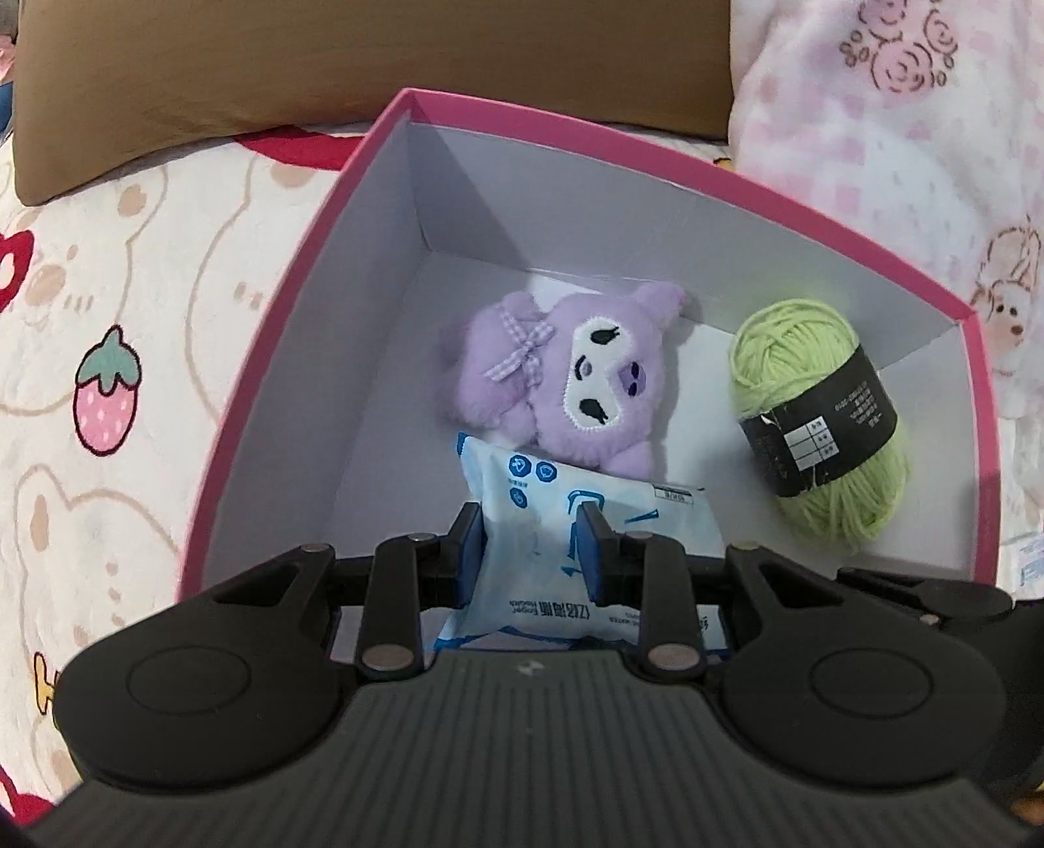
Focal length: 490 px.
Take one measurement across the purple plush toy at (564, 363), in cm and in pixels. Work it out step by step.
True span ≈ 10.7 cm
Endpoints: (444, 340), (663, 383)
Apparent span = √((663 − 444)² + (383 − 340)²) = 223 px
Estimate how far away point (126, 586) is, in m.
0.18
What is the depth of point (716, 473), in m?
0.23
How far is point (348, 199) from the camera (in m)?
0.14
